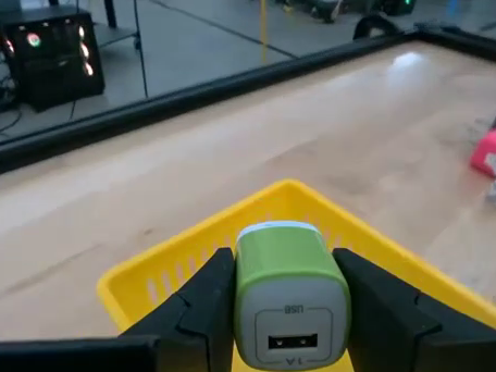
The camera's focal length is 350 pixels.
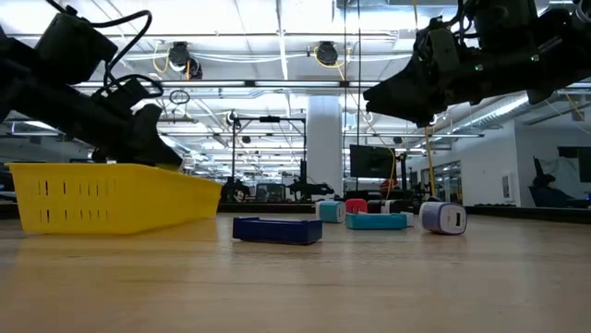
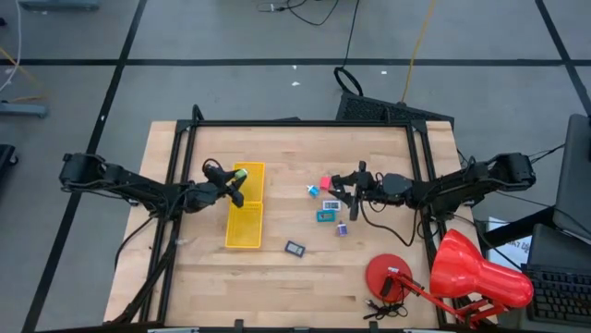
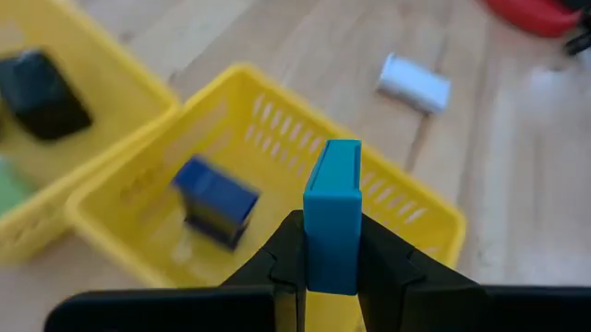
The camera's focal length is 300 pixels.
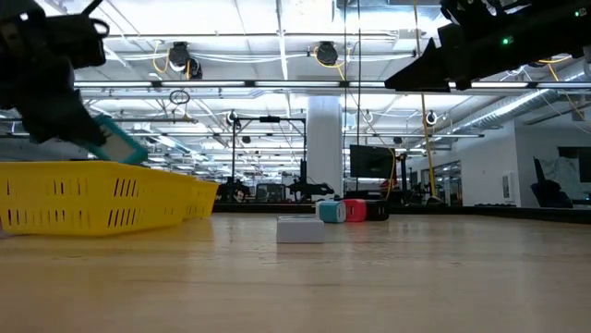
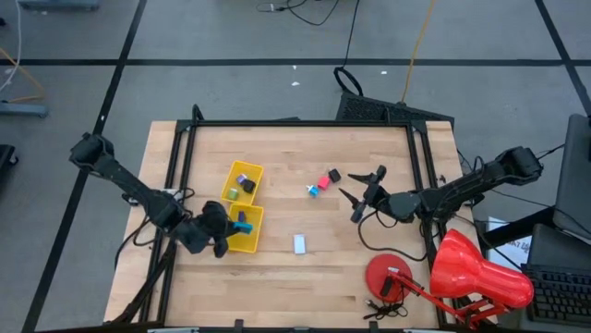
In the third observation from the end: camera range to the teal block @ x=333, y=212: 8 cm
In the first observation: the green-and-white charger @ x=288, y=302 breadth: 3 cm
